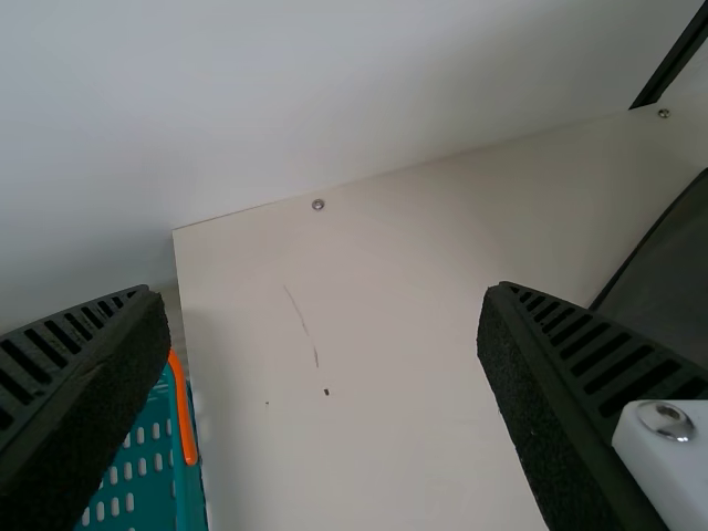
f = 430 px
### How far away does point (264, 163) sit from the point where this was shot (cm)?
44.1 cm

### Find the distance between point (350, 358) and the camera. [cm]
42.4 cm

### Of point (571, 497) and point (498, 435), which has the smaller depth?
Point (571, 497)

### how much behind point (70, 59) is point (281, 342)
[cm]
14.0 cm

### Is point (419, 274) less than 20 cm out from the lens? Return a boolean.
False

